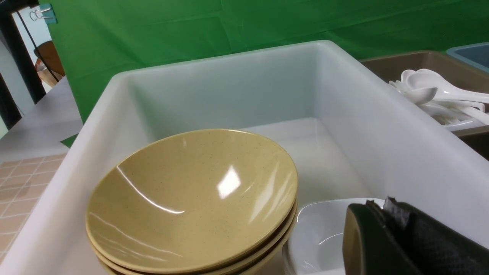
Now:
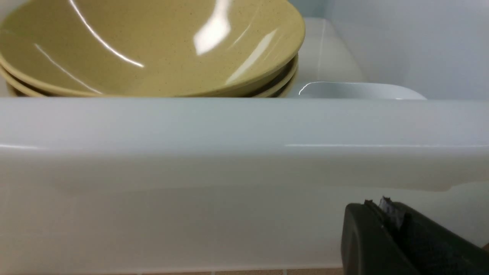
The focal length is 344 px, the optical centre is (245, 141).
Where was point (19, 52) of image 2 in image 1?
[101, 235]
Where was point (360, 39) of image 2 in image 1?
[344, 140]
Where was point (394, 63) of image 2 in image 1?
[373, 165]
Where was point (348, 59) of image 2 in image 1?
[339, 156]
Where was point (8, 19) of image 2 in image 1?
[88, 209]
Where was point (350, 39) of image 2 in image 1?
[337, 137]
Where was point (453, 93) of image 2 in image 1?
[418, 198]
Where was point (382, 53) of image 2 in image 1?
[363, 156]
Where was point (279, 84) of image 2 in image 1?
[285, 227]
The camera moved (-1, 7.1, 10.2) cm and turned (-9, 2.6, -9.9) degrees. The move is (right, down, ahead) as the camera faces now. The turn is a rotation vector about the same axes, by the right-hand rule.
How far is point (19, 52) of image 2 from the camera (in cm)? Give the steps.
Match in image 1: (101, 235)
Lens distortion: small
Without the rotation = (101, 235) rotated by (9, -2.6, 9.9) degrees = (77, 153)
Shift in y = 153 − 52 = 101 px
Pixels from centre = 153 − 141 = 12 px
Depth = (focal length × move down − pixels from centre × move ahead) ÷ shift = (344 × 7.1 − 12 × 10.2) ÷ 101 = (2442.4 − 122.4) ÷ 101 = 2320 ÷ 101 = 23.0 cm
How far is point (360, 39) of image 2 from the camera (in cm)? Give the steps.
Match in image 1: (344, 140)
Lens distortion: small
Without the rotation = (344, 140) rotated by (9, -2.6, 9.9) degrees = (332, 102)
Shift in y = 102 − 39 = 63 px
Pixels from centre = 102 − 141 = -39 px
Depth = (focal length × move down − pixels from centre × move ahead) ÷ shift = (344 × 7.1 − (-39) × 10.2) ÷ 63 = (2442.4 − (-397.8)) ÷ 63 = 2840.2 ÷ 63 = 45.1 cm
